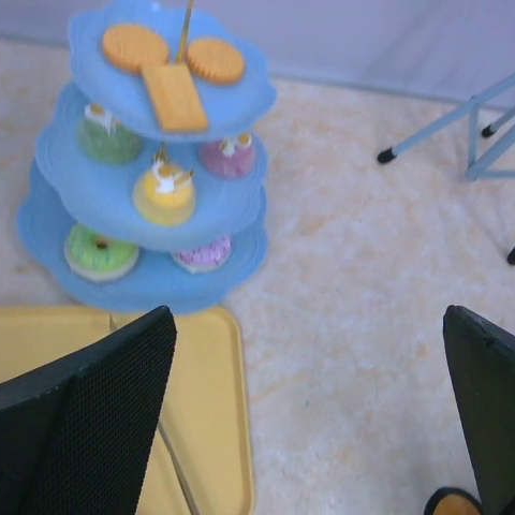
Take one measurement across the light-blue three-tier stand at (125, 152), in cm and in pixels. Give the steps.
Real size ≈ 20.0 cm
Endpoints: (42, 131), (263, 189)
Apparent size = √((263 − 42)² + (189 − 131)²) = 228 px
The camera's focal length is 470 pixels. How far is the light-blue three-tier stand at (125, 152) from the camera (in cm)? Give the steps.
Depth = focal length × real size ÷ apparent size = 470 × 20.0 ÷ 228 = 41.2 cm
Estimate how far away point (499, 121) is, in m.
0.776
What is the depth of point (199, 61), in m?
0.359
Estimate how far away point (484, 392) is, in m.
0.115
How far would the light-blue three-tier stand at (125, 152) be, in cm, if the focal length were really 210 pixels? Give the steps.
Depth = focal length × real size ÷ apparent size = 210 × 20.0 ÷ 228 = 18.4 cm
